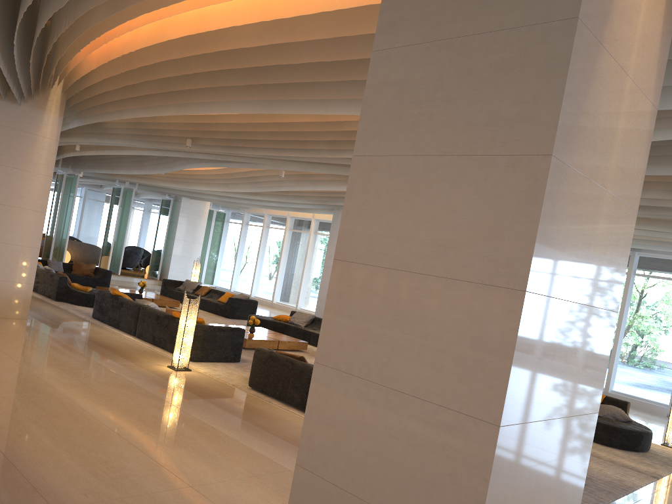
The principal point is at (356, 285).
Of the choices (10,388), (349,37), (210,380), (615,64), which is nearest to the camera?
(615,64)

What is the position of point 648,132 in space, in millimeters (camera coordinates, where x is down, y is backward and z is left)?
(-909, -3464, -1737)

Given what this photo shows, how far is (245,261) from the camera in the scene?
23.6 meters

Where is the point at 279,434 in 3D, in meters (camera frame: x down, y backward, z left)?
(1.57, -6.14, 0.81)

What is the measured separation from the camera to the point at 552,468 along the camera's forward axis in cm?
316

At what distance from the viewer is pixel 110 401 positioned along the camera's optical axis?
6.19 metres

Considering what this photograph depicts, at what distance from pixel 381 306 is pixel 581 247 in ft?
3.57

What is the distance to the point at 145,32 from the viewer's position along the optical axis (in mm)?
6673

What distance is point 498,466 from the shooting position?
269cm

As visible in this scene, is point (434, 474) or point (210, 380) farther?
point (210, 380)

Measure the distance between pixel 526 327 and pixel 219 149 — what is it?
8.68 metres

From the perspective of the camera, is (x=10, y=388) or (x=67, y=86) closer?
(x=10, y=388)

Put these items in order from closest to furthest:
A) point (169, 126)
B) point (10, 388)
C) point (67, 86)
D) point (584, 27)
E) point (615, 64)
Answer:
point (584, 27) → point (615, 64) → point (10, 388) → point (67, 86) → point (169, 126)

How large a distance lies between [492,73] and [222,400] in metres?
5.39

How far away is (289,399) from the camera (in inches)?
289

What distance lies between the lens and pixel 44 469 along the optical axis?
4.23 m

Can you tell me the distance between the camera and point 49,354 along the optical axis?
780 centimetres

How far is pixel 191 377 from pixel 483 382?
6068 mm

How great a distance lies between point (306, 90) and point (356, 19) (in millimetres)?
1433

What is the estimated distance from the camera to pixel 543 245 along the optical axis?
8.82ft

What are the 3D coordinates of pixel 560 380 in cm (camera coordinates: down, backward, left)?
(50, -307, -108)

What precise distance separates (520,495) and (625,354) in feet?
39.2

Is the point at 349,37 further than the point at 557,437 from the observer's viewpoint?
Yes
